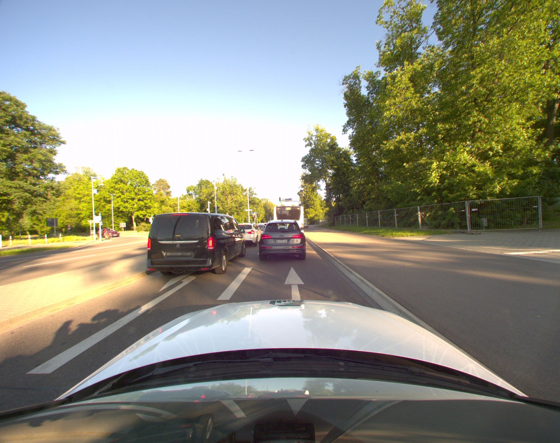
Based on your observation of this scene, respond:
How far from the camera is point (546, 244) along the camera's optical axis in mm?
7574

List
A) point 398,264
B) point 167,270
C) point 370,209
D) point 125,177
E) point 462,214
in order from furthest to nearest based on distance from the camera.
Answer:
point 125,177 > point 370,209 > point 462,214 > point 398,264 > point 167,270

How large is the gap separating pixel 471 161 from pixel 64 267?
22998 mm

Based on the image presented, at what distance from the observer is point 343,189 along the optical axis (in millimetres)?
39756

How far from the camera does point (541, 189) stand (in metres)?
13.9

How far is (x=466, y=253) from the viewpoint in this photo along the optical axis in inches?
277

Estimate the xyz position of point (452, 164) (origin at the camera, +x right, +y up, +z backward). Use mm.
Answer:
(13037, 4272, -16238)

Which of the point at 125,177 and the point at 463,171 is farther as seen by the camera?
the point at 125,177

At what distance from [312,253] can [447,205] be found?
517 inches

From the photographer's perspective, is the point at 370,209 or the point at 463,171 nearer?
the point at 463,171

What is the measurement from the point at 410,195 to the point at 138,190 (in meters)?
75.2

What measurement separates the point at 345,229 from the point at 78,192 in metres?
84.8

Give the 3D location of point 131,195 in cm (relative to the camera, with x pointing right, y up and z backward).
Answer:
(-4738, 743, -6488)

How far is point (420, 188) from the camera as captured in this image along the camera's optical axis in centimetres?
1715

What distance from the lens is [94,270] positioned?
257 inches

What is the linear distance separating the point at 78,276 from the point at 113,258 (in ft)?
16.0

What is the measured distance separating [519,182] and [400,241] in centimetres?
886

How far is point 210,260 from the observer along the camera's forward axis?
552 centimetres

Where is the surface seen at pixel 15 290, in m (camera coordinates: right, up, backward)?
(-5.87, -1.52, -4.57)

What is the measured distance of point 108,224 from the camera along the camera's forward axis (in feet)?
222

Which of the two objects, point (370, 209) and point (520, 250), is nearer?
point (520, 250)

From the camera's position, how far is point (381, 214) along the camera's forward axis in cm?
2466

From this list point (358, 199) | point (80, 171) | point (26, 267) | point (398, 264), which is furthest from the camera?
point (80, 171)
